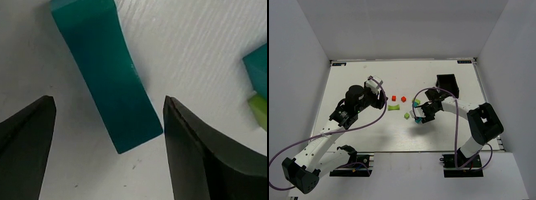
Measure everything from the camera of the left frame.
How far am I from the teal arched bar at column 101, row 56, measured at the fingertips?
A) 1.5 cm
B) 2.5 cm
C) 4.2 cm
D) 6.9 cm
B) 2.5 cm
